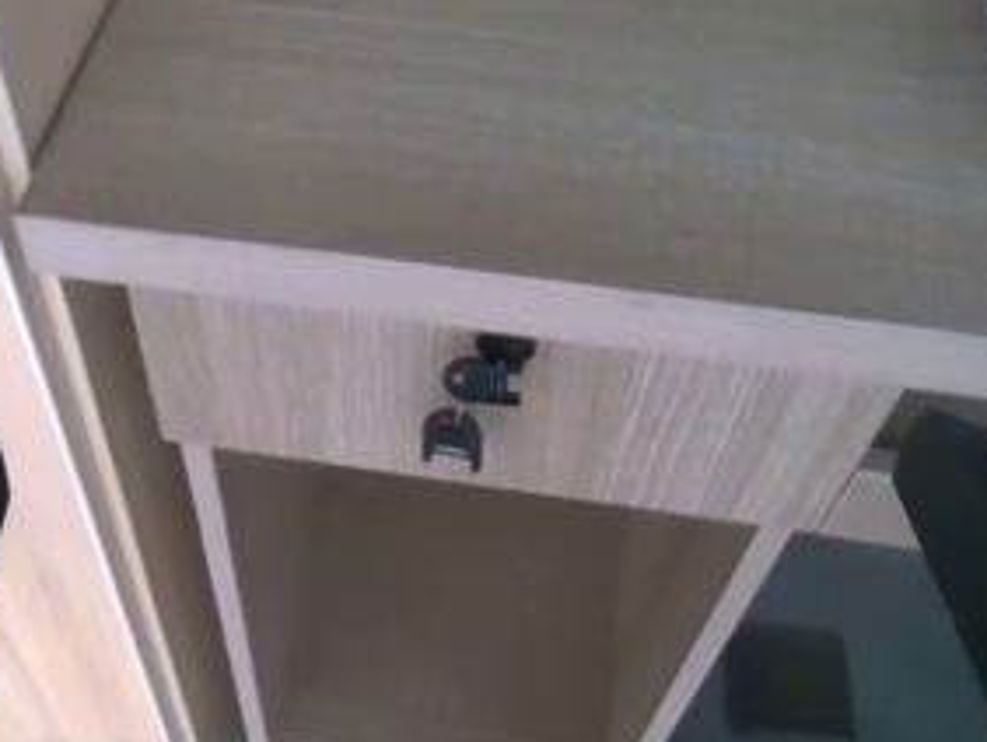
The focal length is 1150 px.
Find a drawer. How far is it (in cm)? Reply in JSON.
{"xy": [638, 432], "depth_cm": 42.5}
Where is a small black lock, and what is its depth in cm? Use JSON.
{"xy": [453, 432], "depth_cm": 41.4}
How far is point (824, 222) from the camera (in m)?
0.370
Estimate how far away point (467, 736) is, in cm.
83.7
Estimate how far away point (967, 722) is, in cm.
97.0
